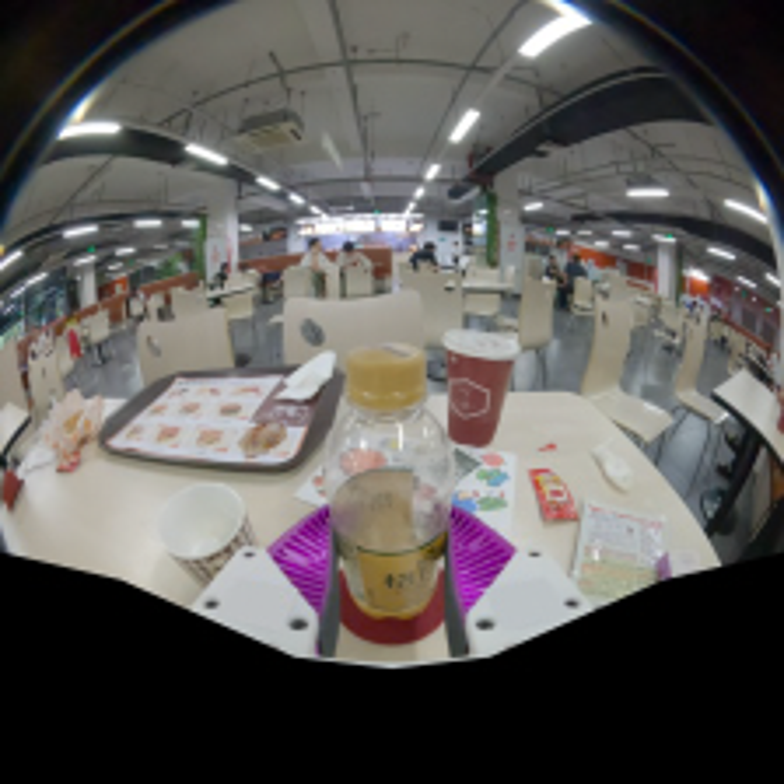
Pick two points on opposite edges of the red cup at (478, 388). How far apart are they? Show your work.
Physical size ≈ 6.3 cm
Endpoints: (449, 388), (505, 388)
Size in the image = 505 - 449 = 56 px
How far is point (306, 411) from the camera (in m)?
0.432
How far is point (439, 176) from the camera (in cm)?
628.7
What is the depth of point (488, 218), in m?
5.814
